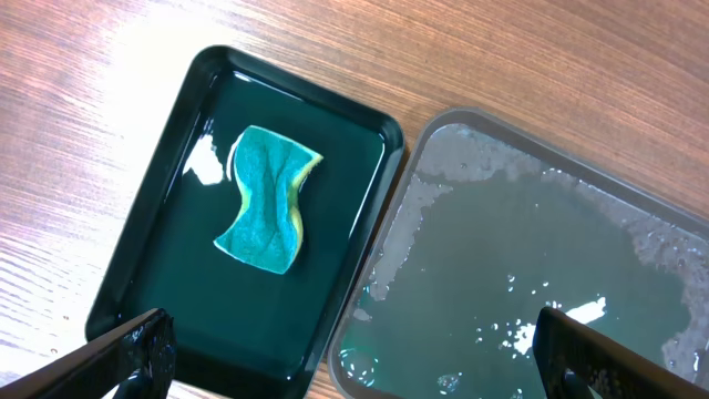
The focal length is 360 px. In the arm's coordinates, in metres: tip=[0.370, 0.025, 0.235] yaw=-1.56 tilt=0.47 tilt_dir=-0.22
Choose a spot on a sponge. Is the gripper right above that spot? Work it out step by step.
Sponge: pixel (271, 162)
Spot straight below the gripper: (323, 235)
Offset right in the image ≈ -0.045 m
Offset up in the image ≈ 0.064 m
Image right, in the arm's axes = (cos(yaw), sin(yaw)) = (cos(-1.56), sin(-1.56)) = (0.011, -1.000)
Image up, in the arm's axes = (-sin(yaw), cos(yaw)) = (1.000, 0.011)
Move = offset right · image right + offset up · image up = -0.045 · (0.011, -1.000) + 0.064 · (1.000, 0.011) = (0.064, 0.046) m
Target = tip + move = (0.370, 0.025) + (0.064, 0.046) = (0.434, 0.071) m
Distance to move = √(0.064² + 0.046²) = 0.079 m
Lined up (within 0.02 m)? 0.079 ≥ 0.02, so no
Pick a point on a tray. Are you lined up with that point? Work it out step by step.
Tray: pixel (255, 315)
Spot straight below the gripper: (323, 235)
Offset right in the image ≈ -0.063 m
Offset up in the image ≈ -0.073 m
Image right, in the arm's axes = (cos(yaw), sin(yaw)) = (cos(-1.56), sin(-1.56)) = (0.011, -1.000)
Image up, in the arm's axes = (-sin(yaw), cos(yaw)) = (1.000, 0.011)
Move = offset right · image right + offset up · image up = -0.063 · (0.011, -1.000) + (-0.073) · (1.000, 0.011) = (-0.074, 0.062) m
Target = tip + move = (0.370, 0.025) + (-0.074, 0.062) = (0.296, 0.087) m
Distance to move = √((-0.074)² + 0.062²) = 0.097 m
Lined up (within 0.02 m)? 0.097 ≥ 0.02, so no
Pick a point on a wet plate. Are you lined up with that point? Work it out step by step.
Wet plate: pixel (517, 233)
Spot straight below the gripper: (323, 235)
Offset right in the image ≈ 0.194 m
Offset up in the image ≈ 0.002 m
Image right, in the arm's axes = (cos(yaw), sin(yaw)) = (cos(-1.56), sin(-1.56)) = (0.011, -1.000)
Image up, in the arm's axes = (-sin(yaw), cos(yaw)) = (1.000, 0.011)
Move = offset right · image right + offset up · image up = 0.194 · (0.011, -1.000) + 0.002 · (1.000, 0.011) = (0.004, -0.194) m
Target = tip + move = (0.370, 0.025) + (0.004, -0.194) = (0.374, -0.169) m
Distance to move = √(0.004² + (-0.194)²) = 0.194 m
Lined up (within 0.02 m)? 0.194 ≥ 0.02, so no
